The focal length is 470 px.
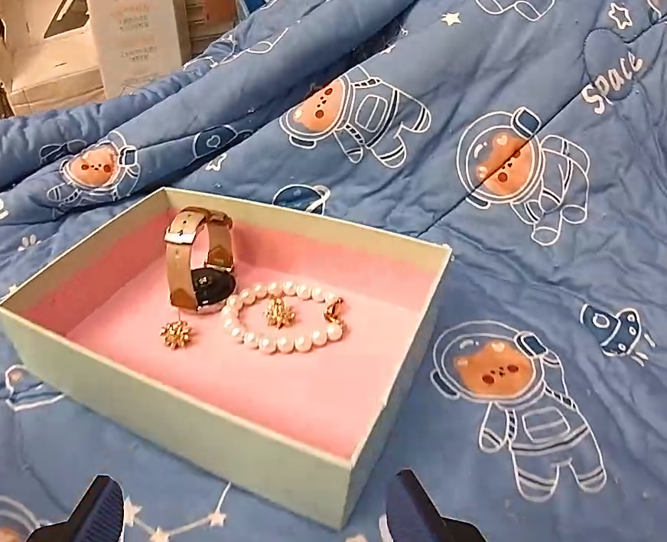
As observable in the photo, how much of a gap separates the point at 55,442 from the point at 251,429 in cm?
11.4

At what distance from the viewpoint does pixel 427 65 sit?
31.5cm

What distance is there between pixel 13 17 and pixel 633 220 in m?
1.450

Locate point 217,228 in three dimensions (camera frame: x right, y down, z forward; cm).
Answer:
(-7.1, -2.7, 28.6)

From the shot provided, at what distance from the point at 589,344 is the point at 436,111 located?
190 millimetres

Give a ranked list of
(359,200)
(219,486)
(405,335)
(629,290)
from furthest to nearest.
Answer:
1. (359,200)
2. (629,290)
3. (405,335)
4. (219,486)

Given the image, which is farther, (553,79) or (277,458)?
(553,79)

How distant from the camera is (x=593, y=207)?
12.20 inches

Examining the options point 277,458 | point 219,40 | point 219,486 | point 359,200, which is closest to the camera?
point 277,458

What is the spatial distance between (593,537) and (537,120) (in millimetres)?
268

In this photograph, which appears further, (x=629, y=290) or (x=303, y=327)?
(x=629, y=290)

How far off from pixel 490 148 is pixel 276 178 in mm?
168

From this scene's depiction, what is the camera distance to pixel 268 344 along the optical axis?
244mm

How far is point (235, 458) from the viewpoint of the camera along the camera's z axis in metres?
0.164

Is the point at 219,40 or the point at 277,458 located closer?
the point at 277,458

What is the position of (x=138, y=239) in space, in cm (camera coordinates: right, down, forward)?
(-12.9, -2.4, 29.7)

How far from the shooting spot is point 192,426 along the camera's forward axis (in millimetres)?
164

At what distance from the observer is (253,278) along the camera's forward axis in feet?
0.989

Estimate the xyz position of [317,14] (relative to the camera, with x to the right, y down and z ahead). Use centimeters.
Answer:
(-0.5, -22.9, 37.3)

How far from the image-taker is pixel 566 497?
17.6 centimetres

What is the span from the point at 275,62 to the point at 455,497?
34.0 centimetres

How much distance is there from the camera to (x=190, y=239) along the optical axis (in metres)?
0.244

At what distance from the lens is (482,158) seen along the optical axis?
1.074ft
